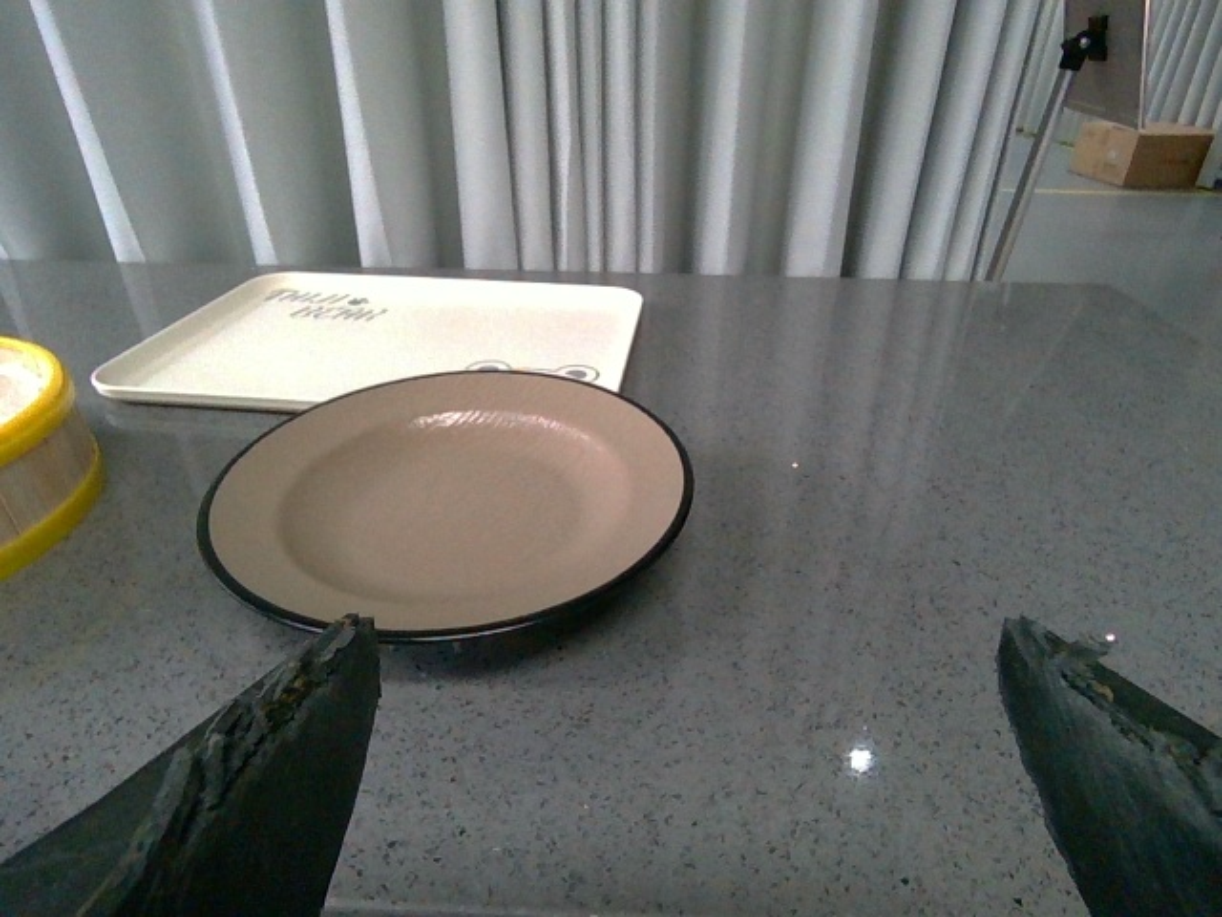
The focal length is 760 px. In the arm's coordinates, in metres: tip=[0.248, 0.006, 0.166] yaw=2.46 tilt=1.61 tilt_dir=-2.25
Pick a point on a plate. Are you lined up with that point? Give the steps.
Plate: at (451, 503)
Where the gripper would land if it went straight down: below the picture
Gap right in the picture ≈ -0.095 m
Gap up in the picture ≈ 0.259 m
Picture right, in the arm's axes = (cos(yaw), sin(yaw)) = (cos(2.46), sin(2.46)) = (-0.777, 0.630)
Picture up, in the arm's axes = (-sin(yaw), cos(yaw)) = (-0.630, -0.777)
Move = gap right × picture right + gap up × picture up = -0.095 × (-0.777, 0.630) + 0.259 × (-0.630, -0.777) = (-0.089, -0.261) m
New position = tip + move = (0.248, 0.006) + (-0.089, -0.261) = (0.159, -0.255) m
Distance to move = √((-0.089)² + (-0.261)²) = 0.276 m
Lined up (within 0.02 m)? 0.276 ≥ 0.02, so no
